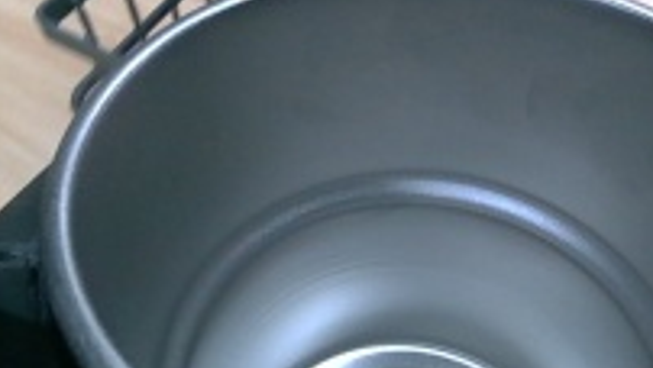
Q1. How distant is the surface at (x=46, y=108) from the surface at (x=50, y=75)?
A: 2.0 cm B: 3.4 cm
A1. A

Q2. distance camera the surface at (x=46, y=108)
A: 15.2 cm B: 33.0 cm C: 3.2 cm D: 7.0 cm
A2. B

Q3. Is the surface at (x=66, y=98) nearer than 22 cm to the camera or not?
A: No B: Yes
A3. A

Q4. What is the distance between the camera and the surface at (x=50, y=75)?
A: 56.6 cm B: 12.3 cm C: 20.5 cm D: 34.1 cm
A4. D

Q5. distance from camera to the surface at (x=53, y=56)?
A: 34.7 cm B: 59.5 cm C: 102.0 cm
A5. A

